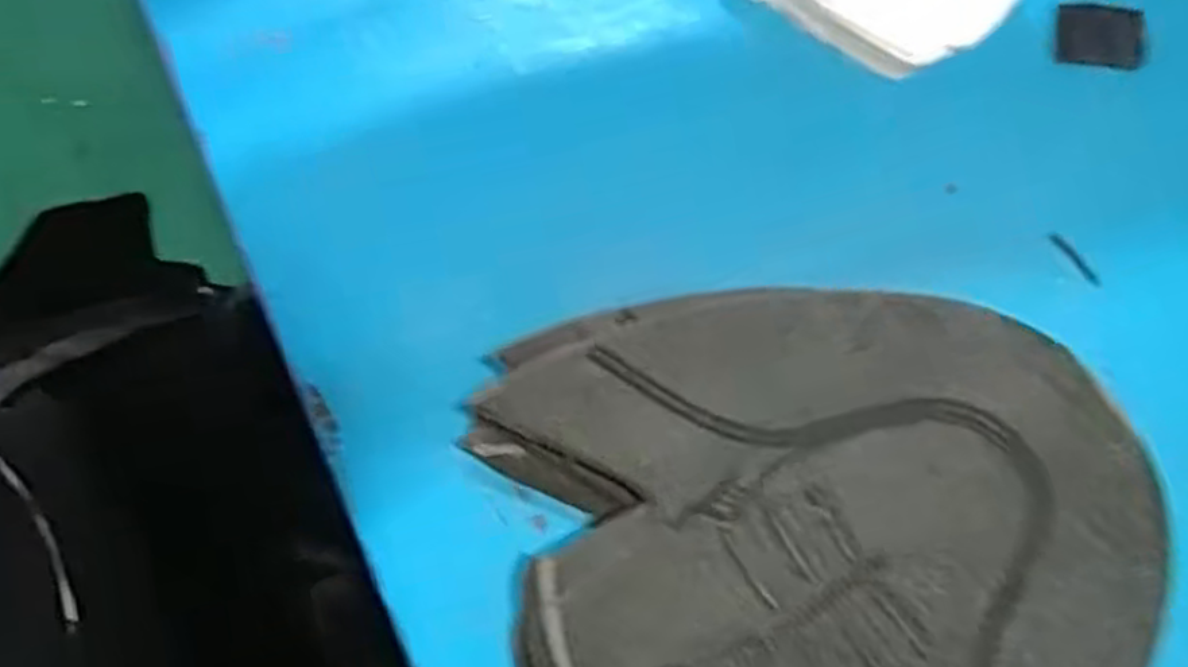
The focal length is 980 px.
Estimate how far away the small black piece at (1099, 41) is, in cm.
31.1
